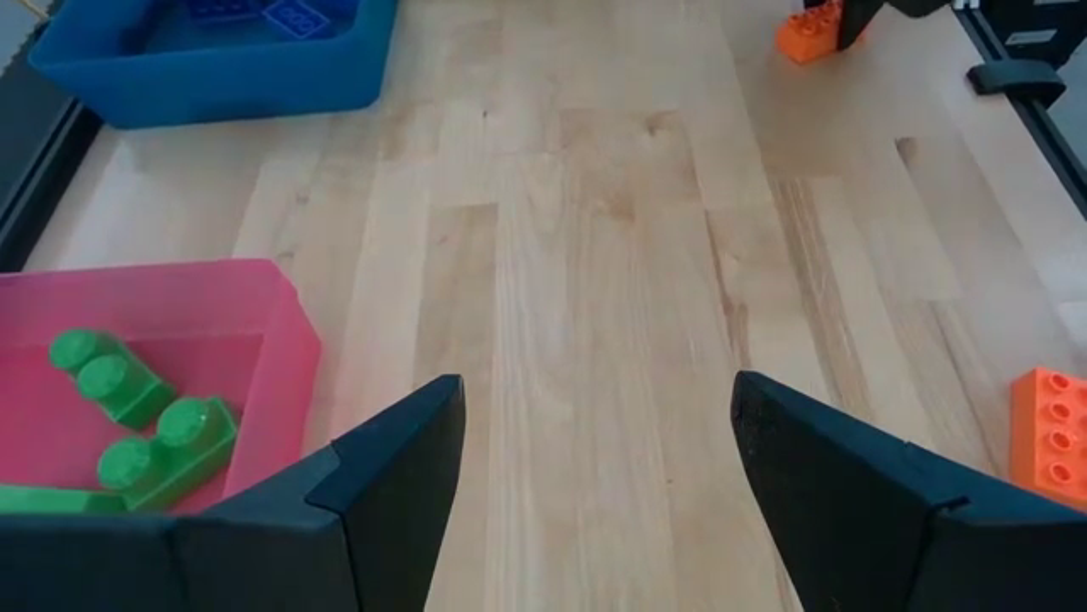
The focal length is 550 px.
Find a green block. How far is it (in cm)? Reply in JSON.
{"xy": [153, 468], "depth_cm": 28.1}
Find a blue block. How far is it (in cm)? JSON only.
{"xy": [303, 24], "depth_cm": 47.7}
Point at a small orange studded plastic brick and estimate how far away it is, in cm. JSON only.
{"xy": [1047, 391], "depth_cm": 27.2}
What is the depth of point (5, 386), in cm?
34.9
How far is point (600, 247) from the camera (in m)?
0.36
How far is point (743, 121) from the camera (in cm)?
40.9
